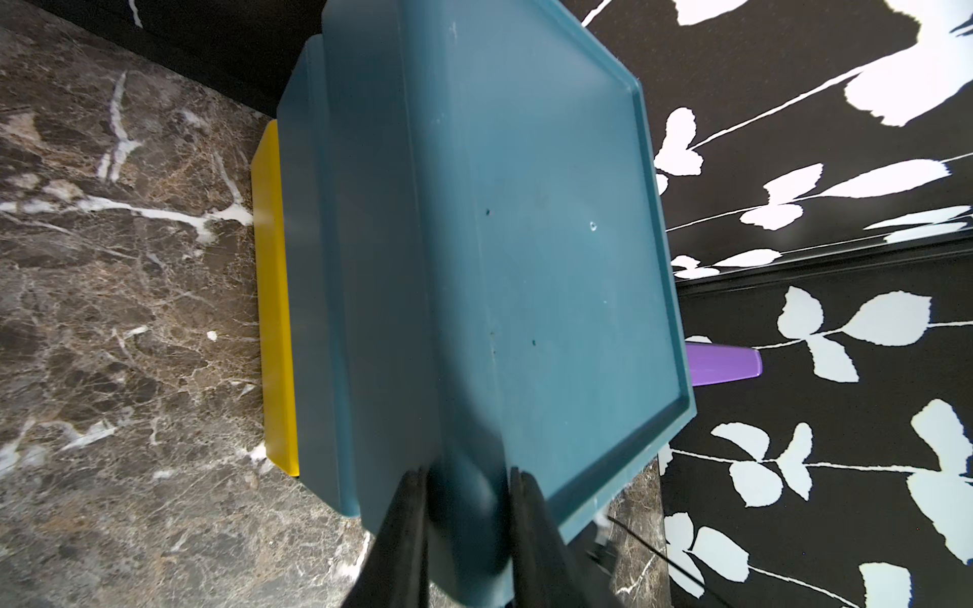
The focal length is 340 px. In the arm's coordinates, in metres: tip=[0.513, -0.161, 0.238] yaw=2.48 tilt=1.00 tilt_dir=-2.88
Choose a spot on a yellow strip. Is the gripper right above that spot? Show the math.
Yellow strip: at (274, 315)
Going straight down, the gripper lands at: (478, 488)
Error right in the picture: about -0.018 m
Error up in the picture: about 0.071 m
Picture right, in the arm's axes = (cos(yaw), sin(yaw)) = (cos(2.48), sin(2.48)) = (-0.789, 0.614)
Picture up, in the arm's axes = (-sin(yaw), cos(yaw)) = (-0.614, -0.789)
Move = error right * picture right + error up * picture up = -0.018 * (-0.789, 0.614) + 0.071 * (-0.614, -0.789) = (-0.029, -0.067) m
Target = tip + move = (0.513, -0.161) + (-0.029, -0.067) = (0.484, -0.228) m
Length of the move = sqrt((-0.029)^2 + (-0.067)^2) = 0.073 m
Lined up (within 0.02 m)? 0.073 >= 0.02, so no
